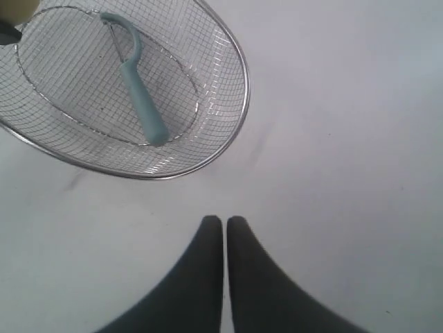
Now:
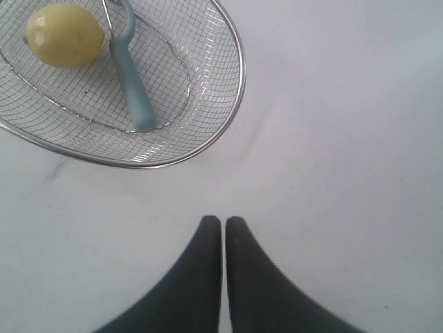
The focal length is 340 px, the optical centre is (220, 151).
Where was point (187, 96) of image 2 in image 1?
[195, 110]
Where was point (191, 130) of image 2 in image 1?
[199, 143]
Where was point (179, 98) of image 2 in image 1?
[188, 113]
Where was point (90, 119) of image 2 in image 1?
[105, 134]
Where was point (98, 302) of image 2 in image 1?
[113, 306]
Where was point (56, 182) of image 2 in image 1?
[74, 193]
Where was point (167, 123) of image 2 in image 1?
[176, 137]
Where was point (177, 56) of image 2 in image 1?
[186, 74]
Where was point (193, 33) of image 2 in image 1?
[201, 53]
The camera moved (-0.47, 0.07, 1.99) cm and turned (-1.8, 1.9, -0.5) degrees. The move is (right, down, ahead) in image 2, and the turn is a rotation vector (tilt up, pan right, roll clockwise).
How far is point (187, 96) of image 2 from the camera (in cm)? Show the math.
In image 1: (195, 110)
Lens distortion: small
Without the rotation = (195, 110) rotated by (1.8, -1.9, 0.5) degrees = (184, 99)
Disparity in x = 184 - 187 = -3 px, too small to triangulate
Estimated depth ≈ 37.4 cm
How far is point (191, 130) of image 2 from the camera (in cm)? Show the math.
In image 1: (199, 143)
Lens distortion: small
Without the rotation = (199, 143) rotated by (1.8, -1.9, 0.5) degrees = (188, 132)
Disparity in x = 188 - 191 = -3 px, too small to triangulate
Estimated depth ≈ 35.6 cm
